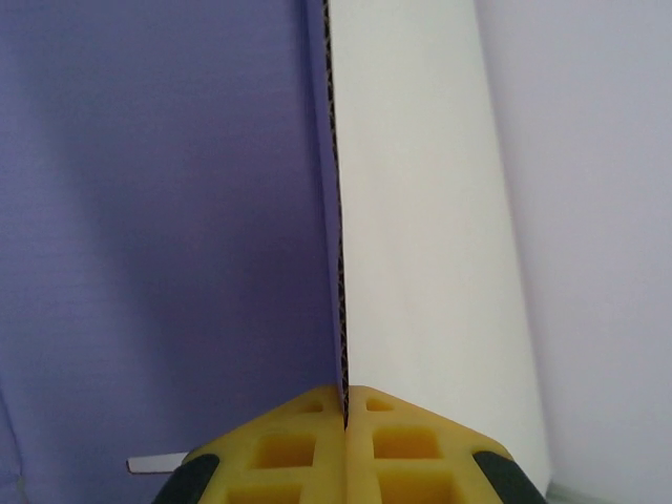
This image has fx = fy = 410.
The estimated depth of the point at (565, 348) from the camera is 0.48 meters.
The estimated depth of the point at (445, 202) from the camera is 0.34 meters.
The estimated depth of the point at (489, 251) from the camera is 0.41 meters.
The estimated depth of the point at (420, 413) from the camera is 0.08 meters.
The estimated depth of the point at (457, 110) from the camera is 0.36 meters.
The estimated depth of the point at (606, 482) from the camera is 0.51 meters.
From where the picture was taken, the point at (464, 296) is about 0.37 meters away.
Measured point to point, the point at (606, 482) and the point at (464, 296) are 0.36 meters apart.
